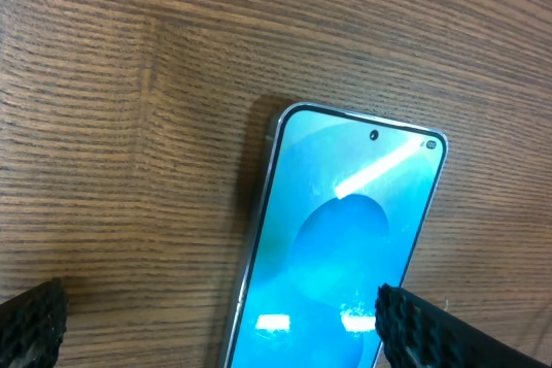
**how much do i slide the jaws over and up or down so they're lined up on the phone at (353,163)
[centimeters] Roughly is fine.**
right 4 and up 3

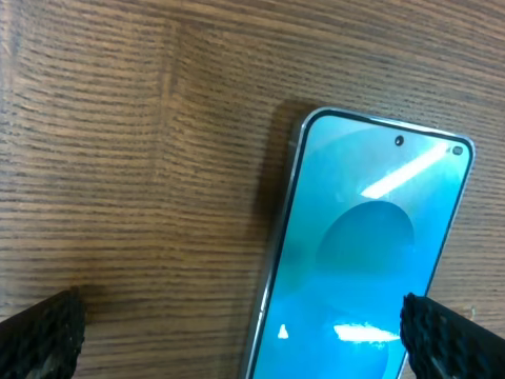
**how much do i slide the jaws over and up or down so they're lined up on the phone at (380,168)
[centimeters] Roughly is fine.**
right 4 and up 3

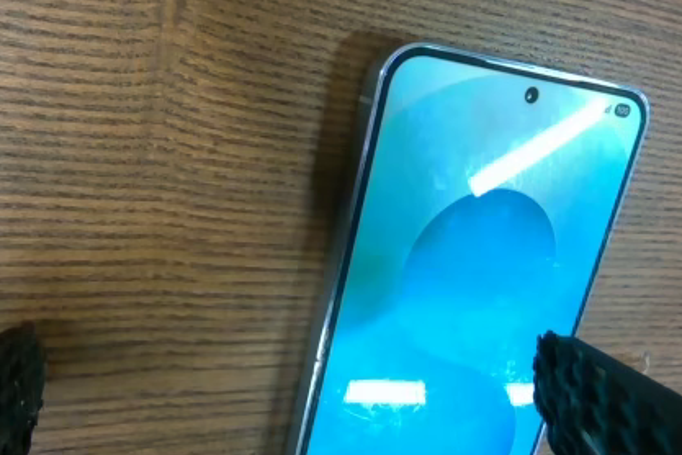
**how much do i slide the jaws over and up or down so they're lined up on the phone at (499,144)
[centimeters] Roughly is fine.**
right 4 and up 3

